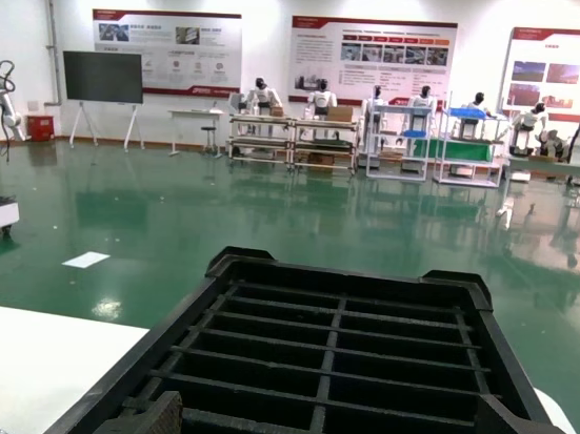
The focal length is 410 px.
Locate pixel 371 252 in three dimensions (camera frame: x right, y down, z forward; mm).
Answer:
(606, 267, 3058)

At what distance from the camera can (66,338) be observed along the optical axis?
0.615 metres

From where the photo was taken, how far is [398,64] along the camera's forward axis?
5968 mm

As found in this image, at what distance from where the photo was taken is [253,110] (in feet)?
19.824

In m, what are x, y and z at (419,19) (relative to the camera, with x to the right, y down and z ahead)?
(1.832, -2.797, 5.800)

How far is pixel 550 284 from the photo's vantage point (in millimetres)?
2691

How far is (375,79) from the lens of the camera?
608.9 centimetres

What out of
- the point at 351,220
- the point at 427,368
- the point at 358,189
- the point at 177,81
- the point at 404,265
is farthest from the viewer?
the point at 177,81

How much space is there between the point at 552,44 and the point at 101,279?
20.268 feet

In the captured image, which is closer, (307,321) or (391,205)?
(307,321)

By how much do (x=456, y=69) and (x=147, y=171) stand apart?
14.705 ft

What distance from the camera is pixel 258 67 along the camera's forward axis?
6.361 metres

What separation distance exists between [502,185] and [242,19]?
14.708ft

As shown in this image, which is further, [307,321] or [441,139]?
[441,139]

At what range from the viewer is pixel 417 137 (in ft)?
18.216

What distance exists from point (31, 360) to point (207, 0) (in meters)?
6.738

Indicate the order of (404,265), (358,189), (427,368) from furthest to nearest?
(358,189) → (404,265) → (427,368)

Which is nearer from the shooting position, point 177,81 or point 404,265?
point 404,265

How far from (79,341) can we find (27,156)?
630.2 cm

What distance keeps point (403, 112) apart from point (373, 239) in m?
3.090

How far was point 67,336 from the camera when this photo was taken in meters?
0.621

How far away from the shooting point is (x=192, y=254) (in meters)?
2.885

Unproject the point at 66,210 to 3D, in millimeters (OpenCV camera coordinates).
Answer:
(-1961, -55, 3673)
